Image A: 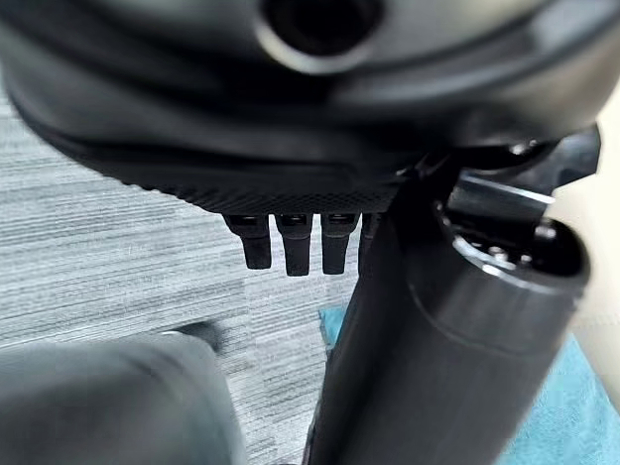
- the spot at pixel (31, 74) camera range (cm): 4.9
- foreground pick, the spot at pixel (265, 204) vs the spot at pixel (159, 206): spot at pixel (265, 204)
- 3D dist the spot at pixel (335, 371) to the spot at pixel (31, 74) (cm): 8.3
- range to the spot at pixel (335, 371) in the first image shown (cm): 7.6
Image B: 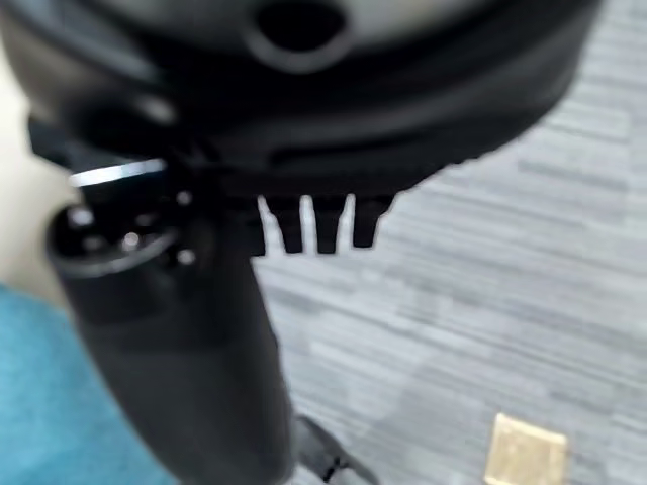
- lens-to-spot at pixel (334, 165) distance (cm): 6.7
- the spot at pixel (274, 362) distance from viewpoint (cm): 10.0
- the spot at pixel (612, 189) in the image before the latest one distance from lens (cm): 33.3
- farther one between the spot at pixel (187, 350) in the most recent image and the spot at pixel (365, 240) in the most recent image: spot at pixel (365, 240) in the most recent image
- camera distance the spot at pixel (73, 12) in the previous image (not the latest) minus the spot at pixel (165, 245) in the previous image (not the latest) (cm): -54.2
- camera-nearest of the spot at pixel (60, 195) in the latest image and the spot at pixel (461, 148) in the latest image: spot at pixel (461, 148) in the latest image
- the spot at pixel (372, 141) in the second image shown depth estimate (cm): 6.2
